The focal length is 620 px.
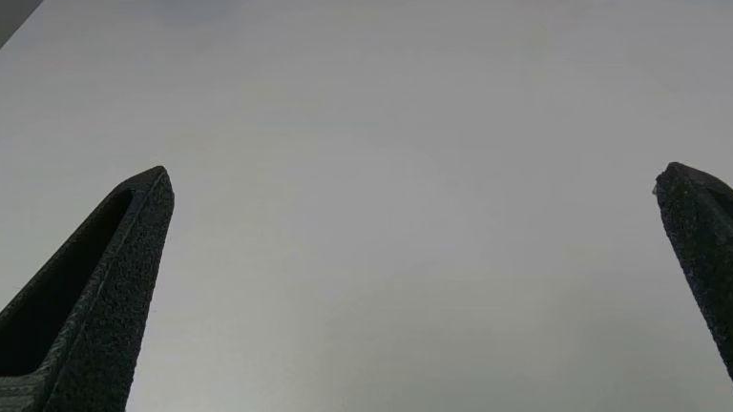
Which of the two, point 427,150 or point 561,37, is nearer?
point 427,150

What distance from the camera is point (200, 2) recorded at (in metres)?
0.480

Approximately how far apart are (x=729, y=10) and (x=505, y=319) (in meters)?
0.322

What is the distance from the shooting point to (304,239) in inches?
11.55

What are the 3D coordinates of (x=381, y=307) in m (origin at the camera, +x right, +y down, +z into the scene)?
(0.006, 0.043, 0.263)

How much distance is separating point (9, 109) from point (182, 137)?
12.7 centimetres

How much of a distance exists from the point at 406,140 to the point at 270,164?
0.076 meters

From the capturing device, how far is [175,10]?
472mm

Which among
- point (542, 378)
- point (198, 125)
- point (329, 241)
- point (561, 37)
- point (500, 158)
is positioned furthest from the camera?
point (561, 37)

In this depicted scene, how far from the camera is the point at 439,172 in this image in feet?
1.057

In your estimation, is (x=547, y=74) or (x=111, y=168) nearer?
(x=111, y=168)

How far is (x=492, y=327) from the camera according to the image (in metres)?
0.253

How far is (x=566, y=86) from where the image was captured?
1.215 ft

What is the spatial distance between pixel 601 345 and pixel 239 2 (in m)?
0.367

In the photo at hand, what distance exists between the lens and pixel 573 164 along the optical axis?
0.320 meters

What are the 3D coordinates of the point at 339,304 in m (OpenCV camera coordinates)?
(-0.012, 0.042, 0.266)

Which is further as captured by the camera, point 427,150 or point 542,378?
point 427,150

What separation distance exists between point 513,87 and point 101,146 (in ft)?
0.808

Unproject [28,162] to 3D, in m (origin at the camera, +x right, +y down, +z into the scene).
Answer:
(-0.193, -0.025, 0.351)

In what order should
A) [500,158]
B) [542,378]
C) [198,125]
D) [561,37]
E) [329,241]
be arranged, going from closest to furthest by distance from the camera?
[542,378] < [329,241] < [500,158] < [198,125] < [561,37]

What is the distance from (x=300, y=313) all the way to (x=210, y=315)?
39 millimetres

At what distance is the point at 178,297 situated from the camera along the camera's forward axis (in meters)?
0.274

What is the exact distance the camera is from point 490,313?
0.845ft
